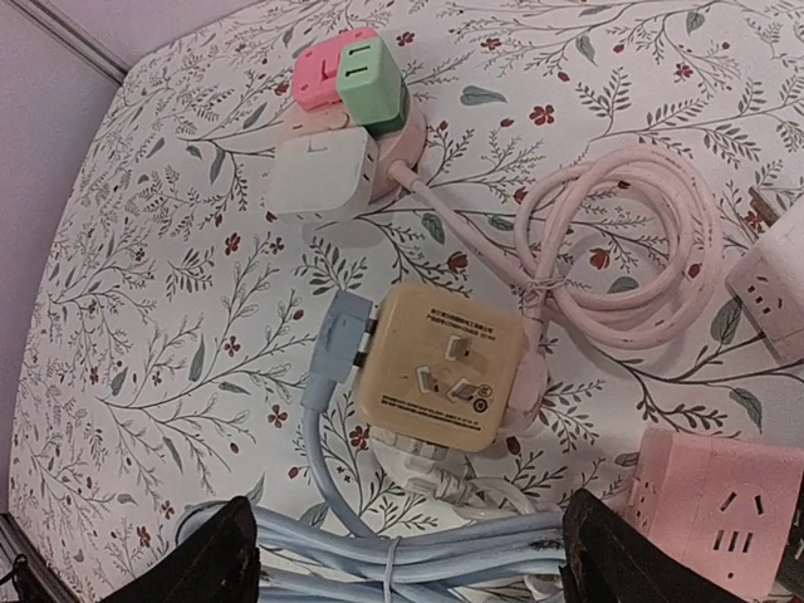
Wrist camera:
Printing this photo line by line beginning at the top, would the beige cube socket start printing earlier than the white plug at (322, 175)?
no
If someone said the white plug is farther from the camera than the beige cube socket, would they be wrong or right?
right
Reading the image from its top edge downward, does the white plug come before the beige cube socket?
yes
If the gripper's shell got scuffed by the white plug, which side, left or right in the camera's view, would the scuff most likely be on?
left
